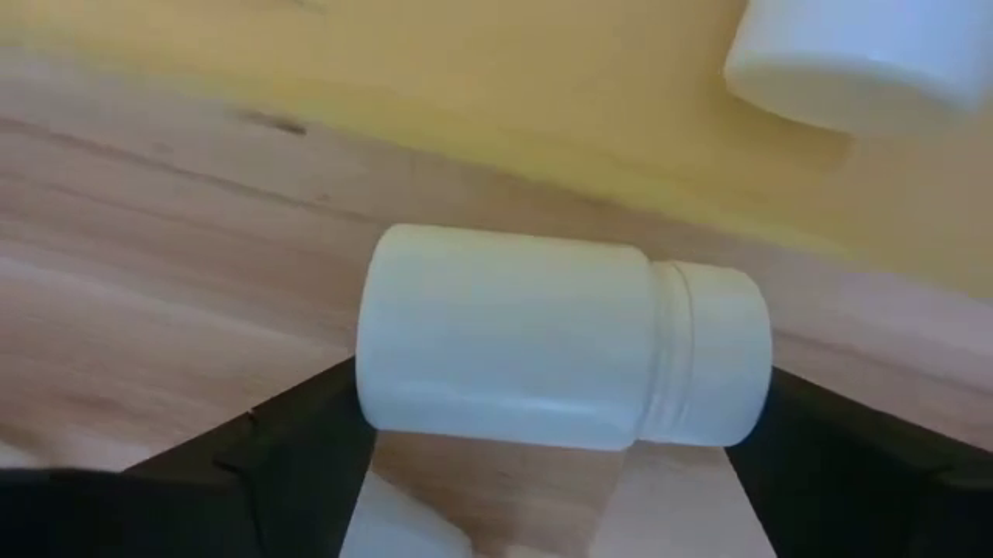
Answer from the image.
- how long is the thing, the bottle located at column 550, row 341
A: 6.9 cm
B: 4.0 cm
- A: 6.9 cm
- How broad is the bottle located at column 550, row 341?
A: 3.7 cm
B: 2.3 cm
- A: 3.7 cm
